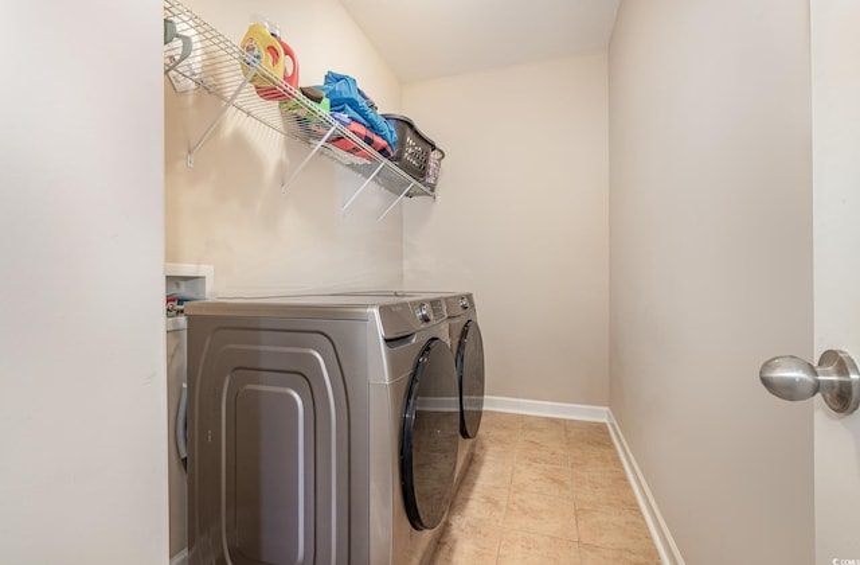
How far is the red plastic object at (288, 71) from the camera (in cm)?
127.1
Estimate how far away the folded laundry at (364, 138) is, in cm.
172.7
